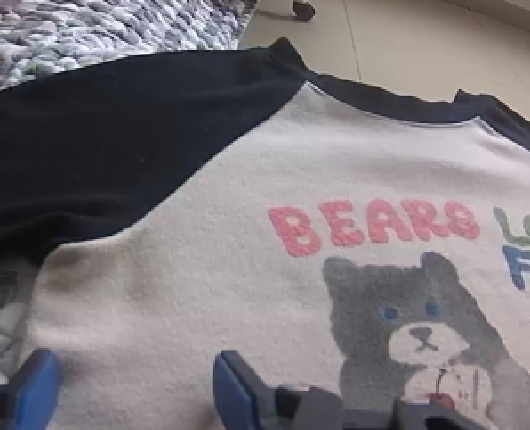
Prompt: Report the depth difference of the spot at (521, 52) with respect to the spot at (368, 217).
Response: 1629 millimetres

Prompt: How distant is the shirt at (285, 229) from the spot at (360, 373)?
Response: 71 millimetres

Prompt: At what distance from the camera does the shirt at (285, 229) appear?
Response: 233 millimetres

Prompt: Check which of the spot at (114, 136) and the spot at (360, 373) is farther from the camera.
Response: The spot at (114, 136)

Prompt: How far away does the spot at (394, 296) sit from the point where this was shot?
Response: 222 millimetres

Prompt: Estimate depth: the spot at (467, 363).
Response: 203 millimetres

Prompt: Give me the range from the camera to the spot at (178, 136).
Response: 252 millimetres

